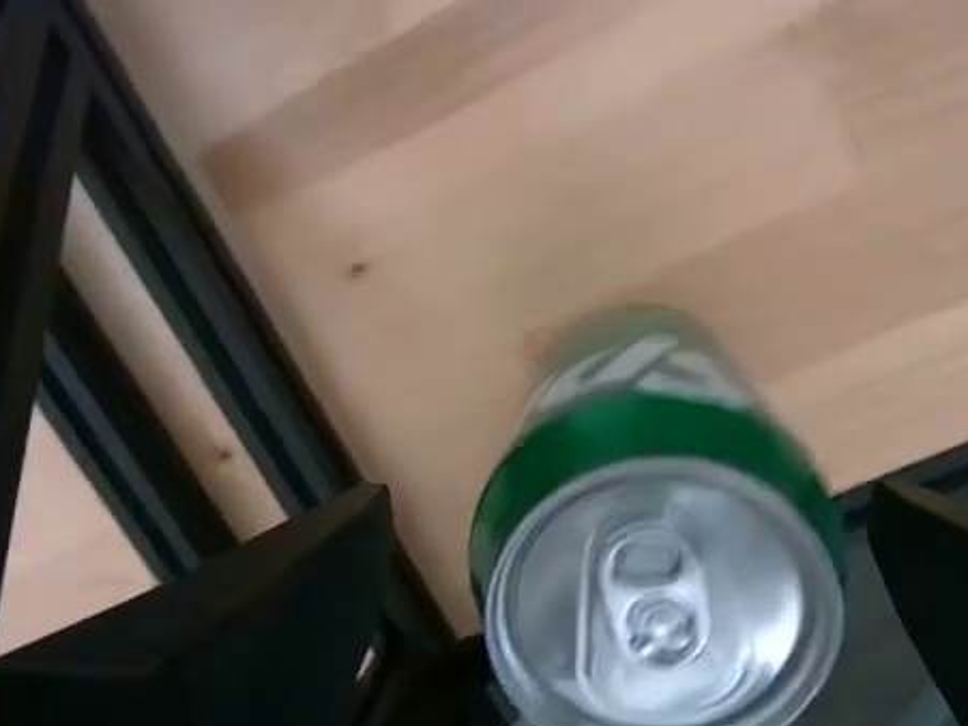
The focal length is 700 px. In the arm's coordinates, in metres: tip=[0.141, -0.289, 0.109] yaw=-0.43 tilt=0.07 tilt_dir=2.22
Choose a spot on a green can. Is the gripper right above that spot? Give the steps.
Green can: at (655, 613)
Going straight down, the gripper lands at: (627, 499)
Error right in the picture ~ 0.005 m
Error up in the picture ~ -0.019 m
Picture right, in the arm's axes = (cos(yaw), sin(yaw)) = (cos(-0.43), sin(-0.43)) = (0.909, -0.417)
Picture up, in the arm's axes = (-sin(yaw), cos(yaw)) = (0.417, 0.909)
Move = error right * picture right + error up * picture up = 0.005 * (0.909, -0.417) + (-0.019) * (0.417, 0.909) = (-0.003, -0.019) m
Goal = tip + move = (0.141, -0.289) + (-0.003, -0.019) = (0.138, -0.308) m
Length of the move = sqrt((-0.003)**2 + (-0.019)**2) = 0.019 m
Lined up (within 0.02 m)? 0.019 < 0.02, so yes
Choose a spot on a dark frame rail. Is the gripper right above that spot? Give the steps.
Dark frame rail: at (232, 340)
Going straight down, the gripper lands at: (627, 499)
Error right in the picture ~ -0.122 m
Error up in the picture ~ 0.001 m
Picture right, in the arm's axes = (cos(yaw), sin(yaw)) = (cos(-0.43), sin(-0.43)) = (0.909, -0.417)
Picture up, in the arm's axes = (-sin(yaw), cos(yaw)) = (0.417, 0.909)
Move = error right * picture right + error up * picture up = -0.122 * (0.909, -0.417) + 0.001 * (0.417, 0.909) = (-0.110, 0.052) m
Goal = tip + move = (0.141, -0.289) + (-0.110, 0.052) = (0.031, -0.237) m
Length of the move = sqrt((-0.110)**2 + 0.052**2) = 0.122 m
Lined up (within 0.02 m)? 0.122 >= 0.02, so no
